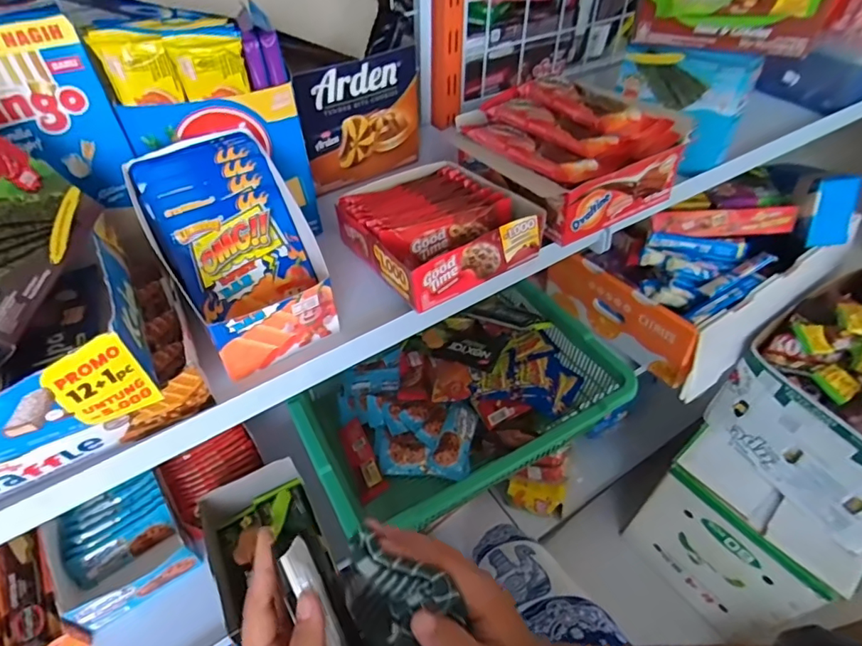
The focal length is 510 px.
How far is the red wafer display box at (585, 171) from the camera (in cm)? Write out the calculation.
Edges: (454, 124), (672, 190)
Real size: about 22.4 cm
Apparent size = sqrt((672 - 454)^2 + (190 - 124)^2) = 228 px
Depth = focal length * real size / apparent size = 510 * 22.4 / 228 = 50.1 cm
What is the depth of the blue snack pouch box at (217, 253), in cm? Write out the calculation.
Edges: (179, 141), (292, 353)
Real size: about 19.0 cm
Apparent size = sqrt((292 - 179)^2 + (353 - 141)^2) = 240 px
Depth = focal length * real size / apparent size = 510 * 19.0 / 240 = 40.4 cm
